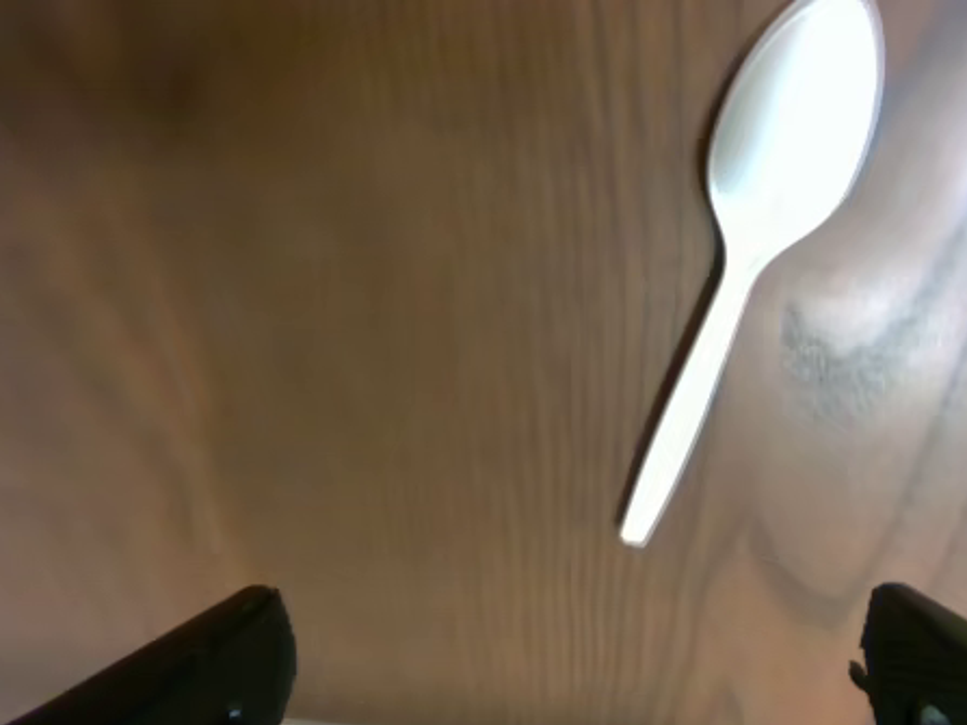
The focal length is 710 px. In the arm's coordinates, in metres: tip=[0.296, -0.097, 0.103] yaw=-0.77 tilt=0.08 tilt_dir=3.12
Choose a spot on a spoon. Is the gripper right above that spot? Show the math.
Spoon: pixel (799, 111)
Where the gripper would land: (591, 313)
Offset right in the image: about 0.050 m
Offset up in the image: about 0.055 m
Image right, in the arm's axes = (cos(yaw), sin(yaw)) = (cos(-0.77), sin(-0.77)) = (0.718, -0.696)
Image up, in the arm's axes = (-sin(yaw), cos(yaw)) = (0.696, 0.718)
Move = offset right * image right + offset up * image up = 0.050 * (0.718, -0.696) + 0.055 * (0.696, 0.718) = (0.074, 0.005) m
New position = tip + move = (0.296, -0.097) + (0.074, 0.005) = (0.370, -0.092) m
Length of the move = sqrt(0.074^2 + 0.005^2) = 0.074 m
Lined up (within 0.02 m)? 0.074 >= 0.02, so no
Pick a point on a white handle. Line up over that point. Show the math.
White handle: pixel (689, 403)
Where the gripper would land: (591, 313)
Offset right in the image: about 0.030 m
Offset up in the image: about -0.028 m
Image right, in the arm's axes = (cos(yaw), sin(yaw)) = (cos(-0.77), sin(-0.77)) = (0.718, -0.696)
Image up, in the arm's axes = (-sin(yaw), cos(yaw)) = (0.696, 0.718)
Move = offset right * image right + offset up * image up = 0.030 * (0.718, -0.696) + (-0.028) * (0.696, 0.718) = (0.002, -0.041) m
New position = tip + move = (0.296, -0.097) + (0.002, -0.041) = (0.298, -0.138) m
Length of the move = sqrt(0.002^2 + (-0.041)^2) = 0.041 m
Lined up already (within 0.02 m)? 0.041 >= 0.02, so no
